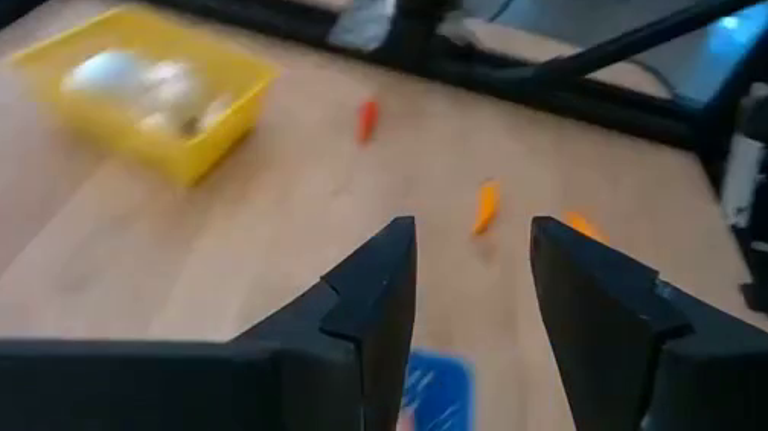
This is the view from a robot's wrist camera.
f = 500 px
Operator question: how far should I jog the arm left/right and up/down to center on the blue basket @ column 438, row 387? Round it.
Left: 1 centimetre / down: 15 centimetres
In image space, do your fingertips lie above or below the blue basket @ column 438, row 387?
Above
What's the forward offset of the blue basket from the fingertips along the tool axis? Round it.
Around 12 centimetres
